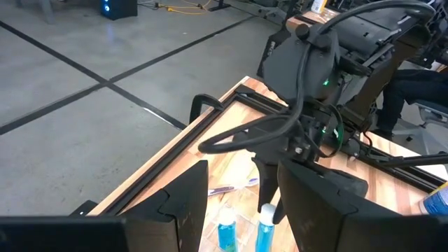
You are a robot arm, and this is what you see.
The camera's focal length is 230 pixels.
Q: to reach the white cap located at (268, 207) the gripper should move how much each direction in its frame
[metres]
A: The move is 0.048 m right, 0.151 m down and 0.157 m forward.
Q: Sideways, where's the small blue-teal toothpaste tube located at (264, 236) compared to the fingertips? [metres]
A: About 0.044 m right, I think.
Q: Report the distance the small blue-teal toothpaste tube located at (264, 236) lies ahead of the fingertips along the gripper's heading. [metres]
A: 0.146 m from the fingertips.
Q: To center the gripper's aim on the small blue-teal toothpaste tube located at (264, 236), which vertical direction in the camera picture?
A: Move the hand down.
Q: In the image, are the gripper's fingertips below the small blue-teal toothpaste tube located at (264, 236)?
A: No.
